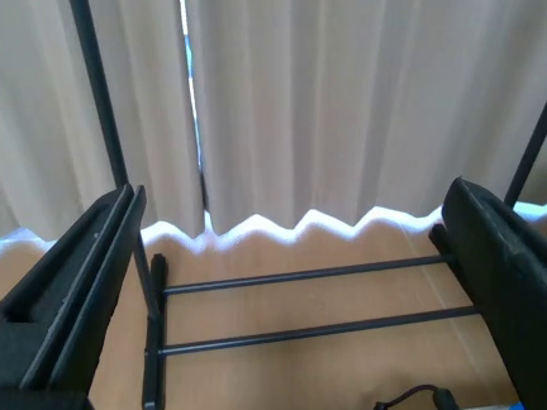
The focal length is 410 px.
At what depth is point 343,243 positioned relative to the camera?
1.10m

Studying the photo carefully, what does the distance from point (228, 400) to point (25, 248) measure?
0.69 metres

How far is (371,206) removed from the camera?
1127mm

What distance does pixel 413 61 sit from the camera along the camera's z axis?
34.60 inches

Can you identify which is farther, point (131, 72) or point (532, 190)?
point (532, 190)

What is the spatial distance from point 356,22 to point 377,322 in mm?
617

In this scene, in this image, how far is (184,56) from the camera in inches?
31.66

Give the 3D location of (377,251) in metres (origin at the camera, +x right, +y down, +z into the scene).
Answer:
(0.268, 0.120, 1.079)

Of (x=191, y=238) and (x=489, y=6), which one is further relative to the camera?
(x=191, y=238)

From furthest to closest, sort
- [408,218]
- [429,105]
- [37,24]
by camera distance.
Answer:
1. [408,218]
2. [429,105]
3. [37,24]

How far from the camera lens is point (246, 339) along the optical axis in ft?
2.81

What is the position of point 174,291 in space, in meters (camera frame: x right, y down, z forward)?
(-0.234, 0.201, 0.948)

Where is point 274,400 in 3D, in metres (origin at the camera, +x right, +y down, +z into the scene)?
(-0.001, 0.370, 0.770)

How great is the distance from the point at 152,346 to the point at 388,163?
69.5 centimetres

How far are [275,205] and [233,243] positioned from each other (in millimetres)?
153

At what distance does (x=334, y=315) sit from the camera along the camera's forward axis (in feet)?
3.02

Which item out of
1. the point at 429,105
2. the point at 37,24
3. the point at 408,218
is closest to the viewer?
the point at 37,24

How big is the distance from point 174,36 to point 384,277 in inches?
28.01

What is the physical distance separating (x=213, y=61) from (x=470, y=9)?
19.97 inches

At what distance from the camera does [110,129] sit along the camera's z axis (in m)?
0.60

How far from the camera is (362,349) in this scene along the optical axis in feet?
2.80

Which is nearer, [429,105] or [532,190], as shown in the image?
[429,105]

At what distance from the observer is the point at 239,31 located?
2.654 ft
